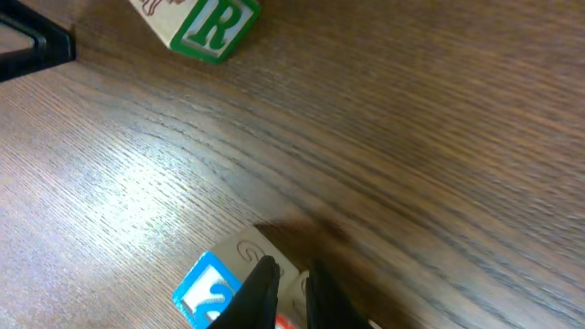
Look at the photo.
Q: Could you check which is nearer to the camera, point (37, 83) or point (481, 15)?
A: Point (481, 15).
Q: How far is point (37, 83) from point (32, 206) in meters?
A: 0.079 metres.
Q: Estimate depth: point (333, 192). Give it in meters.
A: 0.114 metres.
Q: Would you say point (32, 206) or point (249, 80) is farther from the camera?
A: Point (32, 206).
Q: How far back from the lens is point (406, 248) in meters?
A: 0.106 metres.
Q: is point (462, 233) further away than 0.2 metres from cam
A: Nope.
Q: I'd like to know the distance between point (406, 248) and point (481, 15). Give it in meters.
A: 0.080 metres.
